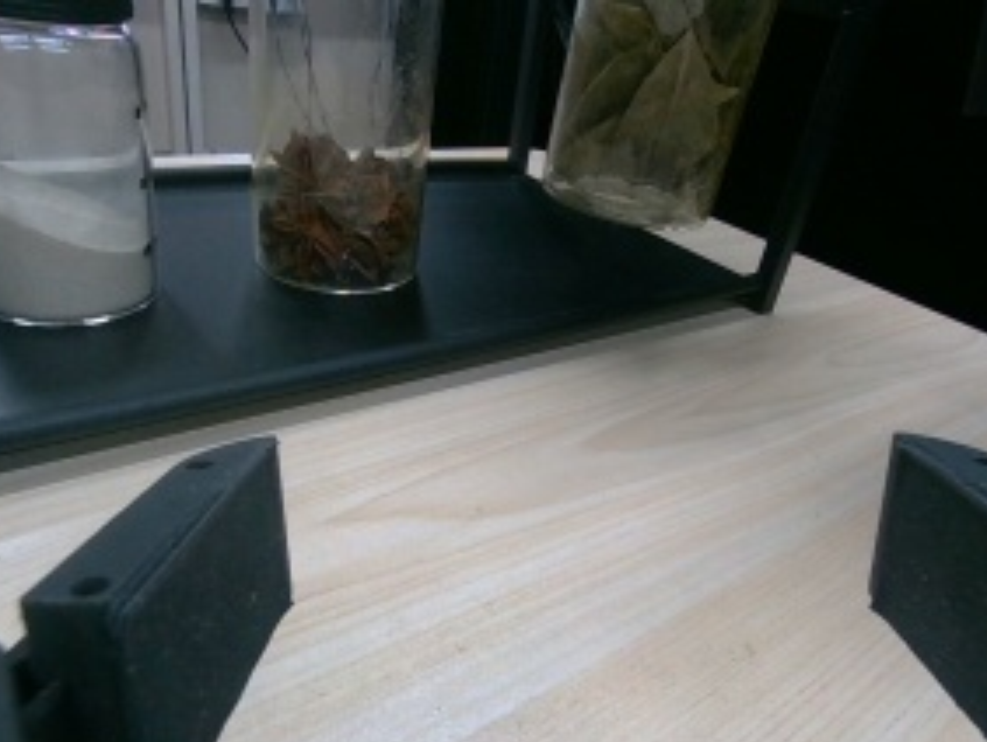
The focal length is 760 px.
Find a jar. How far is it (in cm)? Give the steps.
Pixel: (649, 103)
Endpoints: (560, 83), (741, 122)
Size in the image = sqrt((741 - 560)^2 + (122 - 83)^2) = 185 px
Actual size ≈ 6.5 cm
Distance = focal length * actual size / size in the image = 760 * 6.5 / 185 = 26.7 cm
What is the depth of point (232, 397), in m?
0.22
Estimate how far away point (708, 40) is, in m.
0.24
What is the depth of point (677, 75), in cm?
24.9
